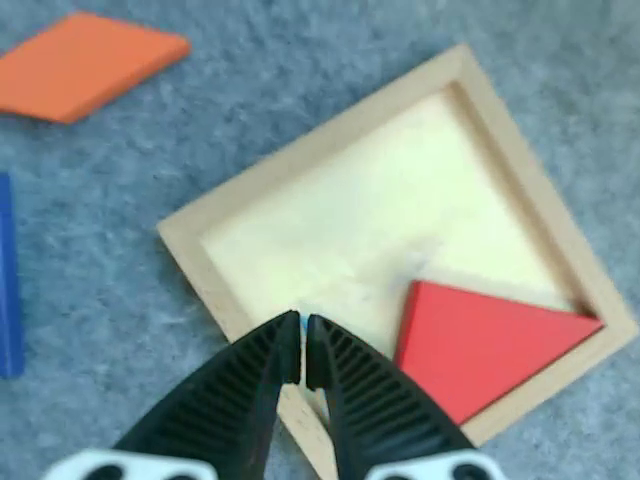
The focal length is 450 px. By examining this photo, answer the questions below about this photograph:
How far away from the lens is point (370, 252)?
154 mm

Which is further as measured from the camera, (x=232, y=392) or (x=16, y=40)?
(x=16, y=40)

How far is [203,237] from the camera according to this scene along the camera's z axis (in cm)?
14.3

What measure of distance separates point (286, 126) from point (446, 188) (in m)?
0.059

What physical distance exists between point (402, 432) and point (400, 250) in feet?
0.261

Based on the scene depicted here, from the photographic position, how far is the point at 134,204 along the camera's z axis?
14.8 centimetres

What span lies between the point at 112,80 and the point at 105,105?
0.039 ft

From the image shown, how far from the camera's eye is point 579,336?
0.511 ft

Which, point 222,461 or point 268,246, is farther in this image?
point 268,246

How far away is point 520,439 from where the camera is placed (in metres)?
0.162

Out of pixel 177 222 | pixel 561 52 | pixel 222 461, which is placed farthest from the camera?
pixel 561 52

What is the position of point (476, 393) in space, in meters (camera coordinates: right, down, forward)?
(0.049, 0.051, 0.152)

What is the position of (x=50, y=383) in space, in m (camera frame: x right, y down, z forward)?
(-0.089, 0.046, 0.144)

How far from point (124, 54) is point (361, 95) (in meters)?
0.076

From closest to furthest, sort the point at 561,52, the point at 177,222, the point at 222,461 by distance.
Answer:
the point at 222,461 → the point at 177,222 → the point at 561,52

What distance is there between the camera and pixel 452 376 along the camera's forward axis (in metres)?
0.151

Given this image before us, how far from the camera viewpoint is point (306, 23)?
15.5cm

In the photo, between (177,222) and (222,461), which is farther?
(177,222)

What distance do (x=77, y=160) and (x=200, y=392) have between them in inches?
3.78

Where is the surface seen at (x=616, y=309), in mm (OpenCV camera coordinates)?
(99, 24, 158)

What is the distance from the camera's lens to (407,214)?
0.156 meters

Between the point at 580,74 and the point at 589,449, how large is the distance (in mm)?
137

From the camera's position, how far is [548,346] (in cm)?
15.5
